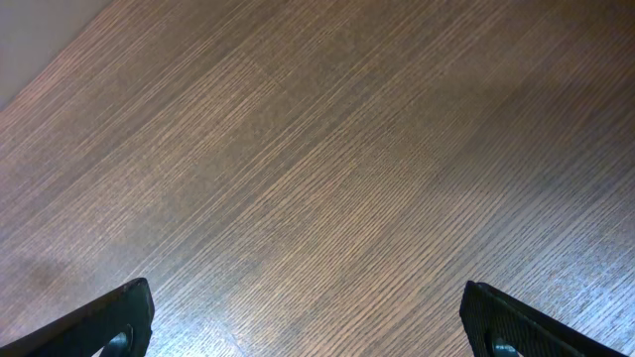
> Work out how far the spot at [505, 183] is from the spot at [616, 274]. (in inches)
About 3.7 inches
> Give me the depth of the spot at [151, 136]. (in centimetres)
About 28.2 centimetres
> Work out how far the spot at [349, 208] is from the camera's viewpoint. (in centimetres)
About 25.3 centimetres
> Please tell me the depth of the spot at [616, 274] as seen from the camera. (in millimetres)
About 225 millimetres
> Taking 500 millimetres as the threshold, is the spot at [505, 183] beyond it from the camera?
No
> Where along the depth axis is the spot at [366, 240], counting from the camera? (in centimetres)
About 24.8 centimetres
